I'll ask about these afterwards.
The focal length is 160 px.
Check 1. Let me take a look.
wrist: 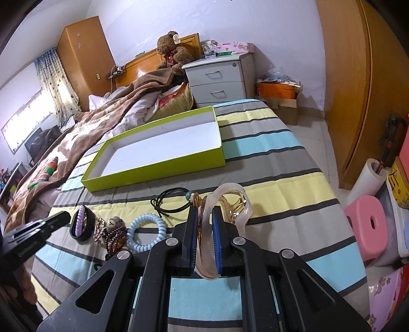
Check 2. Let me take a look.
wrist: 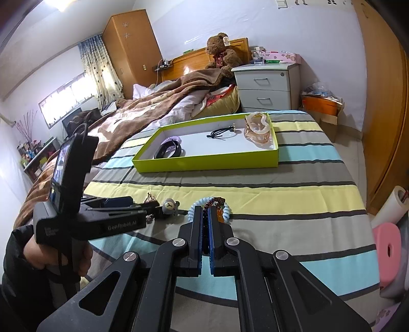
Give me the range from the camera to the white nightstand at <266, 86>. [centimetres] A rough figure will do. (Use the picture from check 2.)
approx. 85 cm
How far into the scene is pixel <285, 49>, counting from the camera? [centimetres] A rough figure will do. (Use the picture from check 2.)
approx. 87 cm
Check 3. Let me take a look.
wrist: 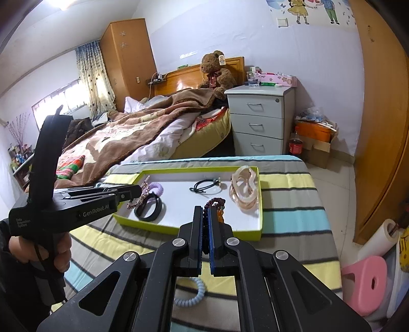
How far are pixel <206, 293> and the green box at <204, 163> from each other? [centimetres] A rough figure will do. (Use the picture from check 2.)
approx. 19 cm
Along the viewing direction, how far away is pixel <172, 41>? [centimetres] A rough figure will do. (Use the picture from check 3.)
approx. 148 cm
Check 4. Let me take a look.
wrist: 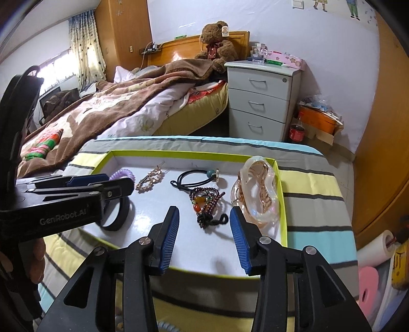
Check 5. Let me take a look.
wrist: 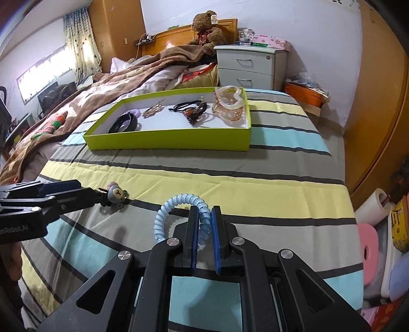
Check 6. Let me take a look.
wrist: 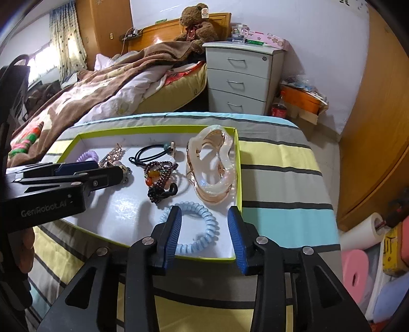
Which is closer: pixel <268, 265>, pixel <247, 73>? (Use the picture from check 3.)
pixel <268, 265>
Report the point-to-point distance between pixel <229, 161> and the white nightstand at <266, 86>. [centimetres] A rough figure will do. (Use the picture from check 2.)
approx. 89 cm
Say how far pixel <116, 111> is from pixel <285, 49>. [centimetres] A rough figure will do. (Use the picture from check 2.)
approx. 201 cm
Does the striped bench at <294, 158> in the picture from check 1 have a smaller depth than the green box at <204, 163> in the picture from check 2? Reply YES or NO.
YES
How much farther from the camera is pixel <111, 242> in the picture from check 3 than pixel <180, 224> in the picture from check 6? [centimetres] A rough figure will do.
14 cm
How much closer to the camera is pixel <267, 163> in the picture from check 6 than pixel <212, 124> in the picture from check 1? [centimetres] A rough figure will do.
12 cm
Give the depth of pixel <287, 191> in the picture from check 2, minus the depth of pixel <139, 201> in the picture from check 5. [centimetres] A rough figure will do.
3 cm
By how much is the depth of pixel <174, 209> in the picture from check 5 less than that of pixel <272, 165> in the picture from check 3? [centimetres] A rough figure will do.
20 cm
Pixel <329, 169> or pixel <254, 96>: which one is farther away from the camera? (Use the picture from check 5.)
pixel <254, 96>
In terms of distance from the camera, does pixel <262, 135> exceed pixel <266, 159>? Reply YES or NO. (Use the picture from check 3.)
YES
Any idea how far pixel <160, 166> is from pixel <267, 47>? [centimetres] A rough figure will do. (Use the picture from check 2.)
approx. 142 cm
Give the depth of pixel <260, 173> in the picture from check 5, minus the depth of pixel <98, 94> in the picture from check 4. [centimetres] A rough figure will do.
-107 cm
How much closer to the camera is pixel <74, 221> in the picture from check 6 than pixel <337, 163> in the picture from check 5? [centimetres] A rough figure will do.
62 cm
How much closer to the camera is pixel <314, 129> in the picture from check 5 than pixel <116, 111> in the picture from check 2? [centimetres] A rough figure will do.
149 cm
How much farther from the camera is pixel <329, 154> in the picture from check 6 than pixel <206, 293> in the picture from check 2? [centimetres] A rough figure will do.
74 cm
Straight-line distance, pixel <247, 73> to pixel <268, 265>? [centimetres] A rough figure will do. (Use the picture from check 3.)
approx. 140 cm
